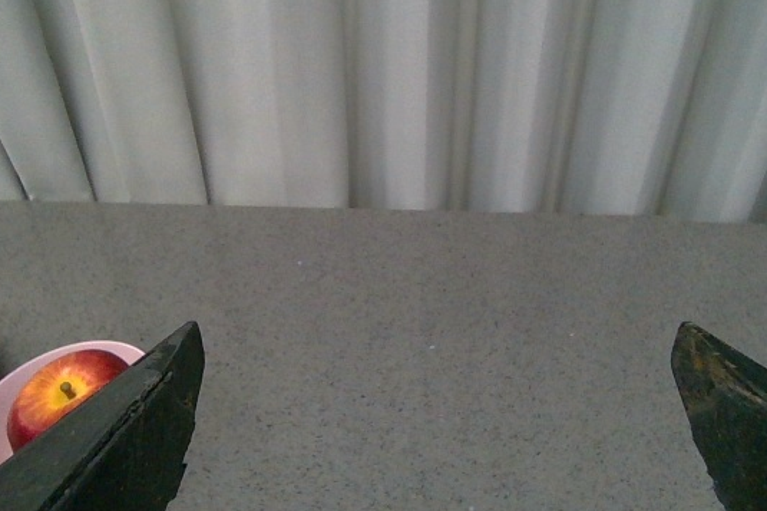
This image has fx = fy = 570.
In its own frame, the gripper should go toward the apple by 208 millimetres to the left and 208 millimetres down.
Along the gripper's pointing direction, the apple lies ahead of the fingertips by 183 millimetres.
